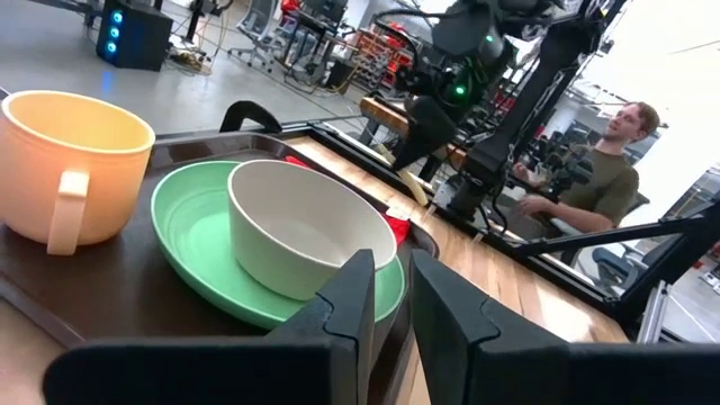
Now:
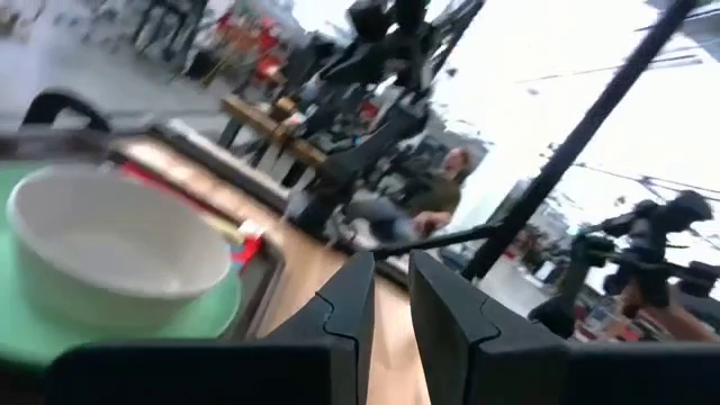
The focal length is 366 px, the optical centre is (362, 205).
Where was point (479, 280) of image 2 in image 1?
[666, 285]
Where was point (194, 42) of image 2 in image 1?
[331, 53]
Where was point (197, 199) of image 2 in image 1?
[354, 189]
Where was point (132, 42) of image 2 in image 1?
[282, 61]
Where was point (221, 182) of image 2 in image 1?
[368, 176]
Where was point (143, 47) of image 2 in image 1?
[291, 65]
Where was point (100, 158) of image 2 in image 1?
[276, 154]
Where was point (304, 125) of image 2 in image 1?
hidden
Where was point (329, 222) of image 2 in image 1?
[476, 215]
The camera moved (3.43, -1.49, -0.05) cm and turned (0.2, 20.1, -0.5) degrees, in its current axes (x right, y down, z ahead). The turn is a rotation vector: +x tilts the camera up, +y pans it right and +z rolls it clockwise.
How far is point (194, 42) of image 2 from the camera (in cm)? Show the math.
In image 1: (331, 53)
Lens distortion: small
Corrected for the turn = (331, 53) rotated by (-0.2, -20.1, 0.5) degrees = (193, 39)
Shift in y = 39 - 42 = -3 px, too small to triangulate
Depth by eye ≈ 453.5 cm
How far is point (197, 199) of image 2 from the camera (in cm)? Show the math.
In image 1: (354, 189)
Lens distortion: small
Corrected for the turn = (354, 189) rotated by (-0.2, -20.1, 0.5) degrees = (219, 188)
Shift in x = 219 - 197 = 22 px
Pixels from centre = 219 - 362 = -143 px
Depth = (focal length · move right - pixels from centre · move ahead) / shift = (366 · 3.43 - (-143) · (-0.05)) / 22 = (1255.38 - 7.15) / 22 = 1248.23 / 22 = 56.7 cm
